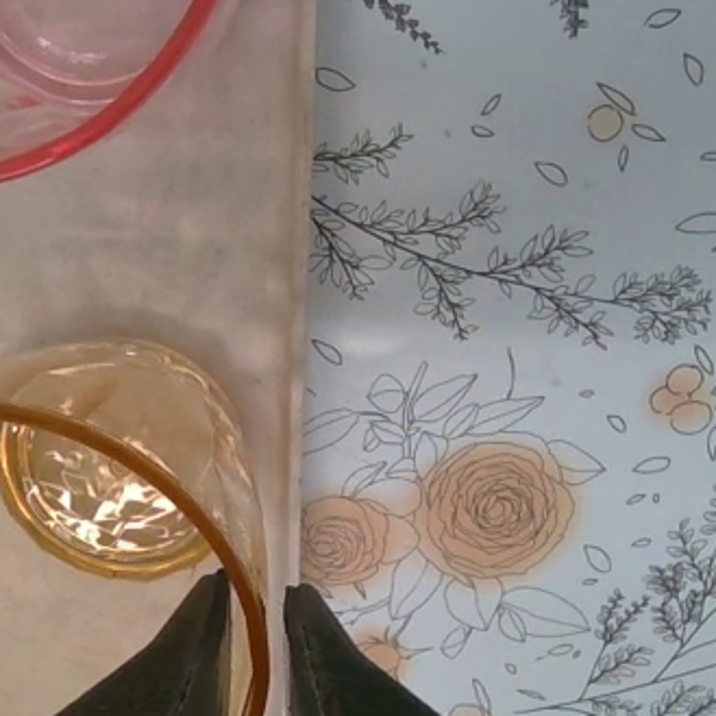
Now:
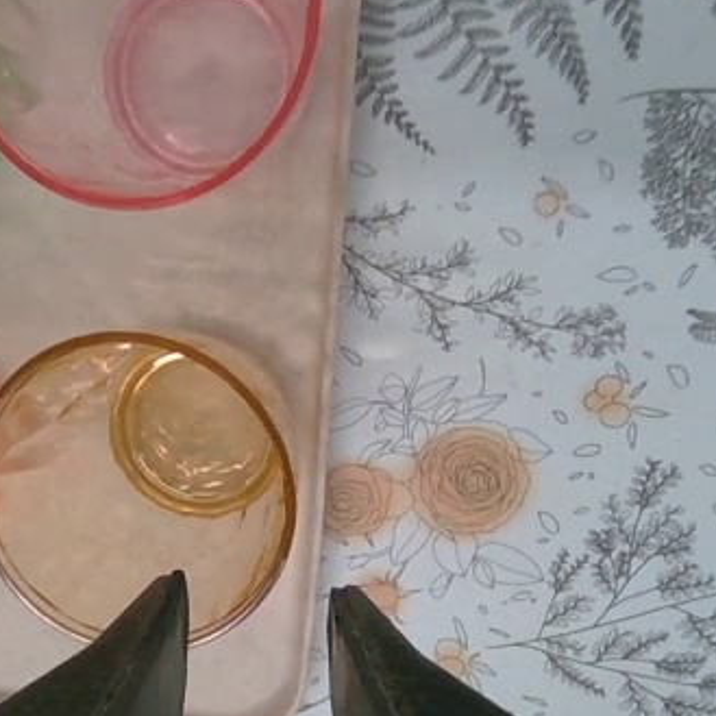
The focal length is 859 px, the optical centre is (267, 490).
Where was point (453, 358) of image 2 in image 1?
[470, 348]
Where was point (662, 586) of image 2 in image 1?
out of view
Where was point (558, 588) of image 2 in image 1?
[608, 639]
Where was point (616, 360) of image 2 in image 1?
[696, 343]
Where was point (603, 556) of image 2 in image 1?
[669, 597]
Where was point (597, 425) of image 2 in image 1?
[666, 432]
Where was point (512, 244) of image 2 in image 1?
[554, 185]
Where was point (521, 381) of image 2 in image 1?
[564, 378]
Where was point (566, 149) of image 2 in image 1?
[636, 37]
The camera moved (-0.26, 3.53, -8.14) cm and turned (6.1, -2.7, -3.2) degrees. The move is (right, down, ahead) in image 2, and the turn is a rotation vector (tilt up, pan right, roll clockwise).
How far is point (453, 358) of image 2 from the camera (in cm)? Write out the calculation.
In image 1: (470, 348)
Lens distortion: small
Corrected for the turn = (470, 348) rotated by (-6.1, 2.7, 3.2) degrees = (516, 452)
Disparity in y = 452 − 358 = 94 px
Pixels from centre = 452 − 490 = -38 px
Depth = (focal length × move down − pixels from centre × move ahead) / disparity = (859 × 3.53 − (-38) × (-8.14)) / 94 = (3032.27 − 309.32) / 94 = 2722.95 / 94 = 29.0 cm
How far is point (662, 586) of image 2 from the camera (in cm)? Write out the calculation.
In image 1: out of view, so can't triangulate
Estimated depth ≈ 29.7 cm
